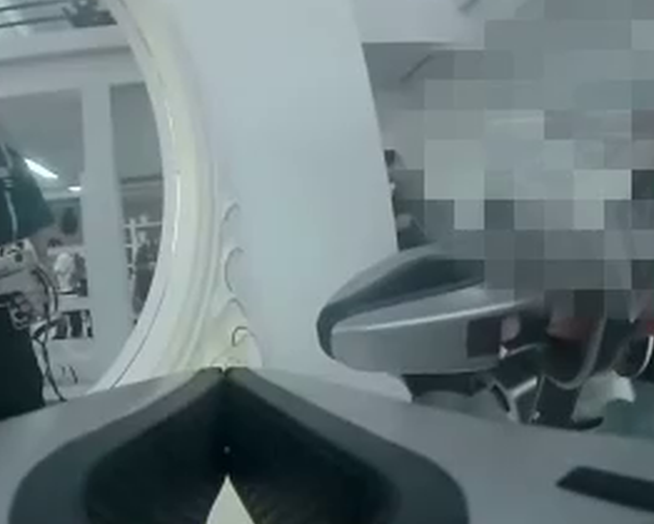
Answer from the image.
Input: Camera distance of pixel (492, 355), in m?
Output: It's 0.15 m away.
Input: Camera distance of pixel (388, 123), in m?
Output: It's 3.57 m away.
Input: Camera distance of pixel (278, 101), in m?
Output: It's 0.80 m away.
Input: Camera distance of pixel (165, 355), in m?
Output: It's 0.41 m away.
